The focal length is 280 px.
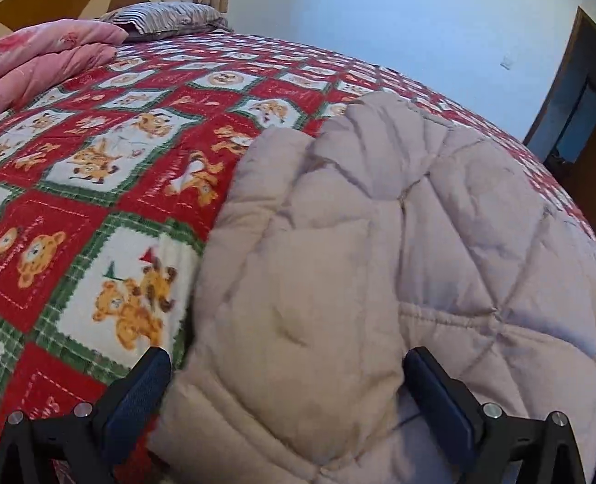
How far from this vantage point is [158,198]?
16.5cm

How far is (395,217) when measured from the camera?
0.451 feet

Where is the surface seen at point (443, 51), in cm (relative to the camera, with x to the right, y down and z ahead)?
(104.9, -139.6, 149.5)

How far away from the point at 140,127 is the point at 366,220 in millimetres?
228

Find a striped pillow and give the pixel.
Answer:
(168, 16)

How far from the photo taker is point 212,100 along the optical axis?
0.310 metres

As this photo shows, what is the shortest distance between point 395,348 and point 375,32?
2169 millimetres

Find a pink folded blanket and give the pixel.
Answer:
(5, 67)

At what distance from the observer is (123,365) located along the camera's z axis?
95 mm

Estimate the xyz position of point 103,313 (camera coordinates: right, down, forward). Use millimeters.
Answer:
(-91, 32, 106)

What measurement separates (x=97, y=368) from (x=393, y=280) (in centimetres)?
13.5

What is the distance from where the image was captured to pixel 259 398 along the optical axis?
77 mm

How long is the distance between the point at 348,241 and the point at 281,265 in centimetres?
3.2

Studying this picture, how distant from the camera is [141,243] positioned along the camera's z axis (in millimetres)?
139

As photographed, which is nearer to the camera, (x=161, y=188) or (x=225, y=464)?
(x=225, y=464)

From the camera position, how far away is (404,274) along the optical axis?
12.0 cm

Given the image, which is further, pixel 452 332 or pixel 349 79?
pixel 349 79

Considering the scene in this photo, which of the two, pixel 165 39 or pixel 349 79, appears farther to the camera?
pixel 165 39

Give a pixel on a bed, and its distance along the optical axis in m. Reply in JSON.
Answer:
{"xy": [68, 208], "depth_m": 0.141}

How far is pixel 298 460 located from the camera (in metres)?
0.067
